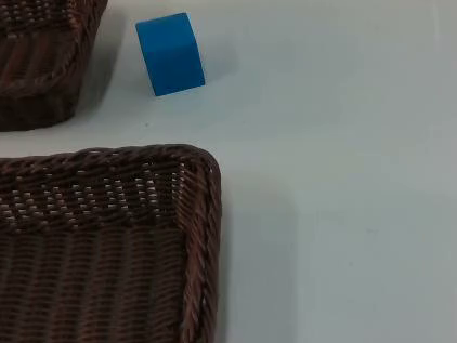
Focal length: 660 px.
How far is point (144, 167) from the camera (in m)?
0.478
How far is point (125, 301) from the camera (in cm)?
46.2
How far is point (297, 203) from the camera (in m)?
0.518
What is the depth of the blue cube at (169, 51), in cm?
59.0
